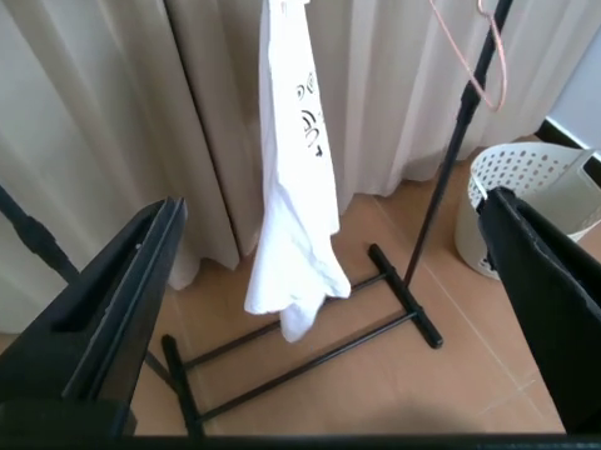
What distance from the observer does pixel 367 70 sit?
114.7cm

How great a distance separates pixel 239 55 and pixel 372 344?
0.90 meters

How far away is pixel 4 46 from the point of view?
0.70m

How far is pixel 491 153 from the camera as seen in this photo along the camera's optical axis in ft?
4.31

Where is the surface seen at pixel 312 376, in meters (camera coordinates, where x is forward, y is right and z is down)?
(1.208, 0.036, 0.450)

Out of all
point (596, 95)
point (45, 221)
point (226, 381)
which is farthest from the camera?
point (596, 95)

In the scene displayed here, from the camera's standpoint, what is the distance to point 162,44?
2.522 ft

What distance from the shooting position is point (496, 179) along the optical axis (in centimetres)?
142.6

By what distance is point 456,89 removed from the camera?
1285 mm

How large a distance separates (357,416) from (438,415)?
8.82 inches

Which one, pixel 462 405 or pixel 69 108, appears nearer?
pixel 69 108

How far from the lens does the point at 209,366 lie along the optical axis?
1.23 metres

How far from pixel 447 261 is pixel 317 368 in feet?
1.91

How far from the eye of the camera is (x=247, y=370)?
1.22 meters

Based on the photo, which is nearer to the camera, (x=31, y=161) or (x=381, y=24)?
(x=31, y=161)

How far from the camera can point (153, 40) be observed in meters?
0.76

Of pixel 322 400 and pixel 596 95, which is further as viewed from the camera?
pixel 596 95

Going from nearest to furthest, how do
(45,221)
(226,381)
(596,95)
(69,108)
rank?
(69,108)
(45,221)
(226,381)
(596,95)

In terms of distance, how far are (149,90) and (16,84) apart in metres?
0.24

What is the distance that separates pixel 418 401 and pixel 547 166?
0.86 meters

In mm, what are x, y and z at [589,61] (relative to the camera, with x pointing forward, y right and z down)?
(1472, 1052, -596)

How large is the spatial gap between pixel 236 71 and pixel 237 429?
36.93 inches

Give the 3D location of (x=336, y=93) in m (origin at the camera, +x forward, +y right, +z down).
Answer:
(1.086, 0.095, -0.351)
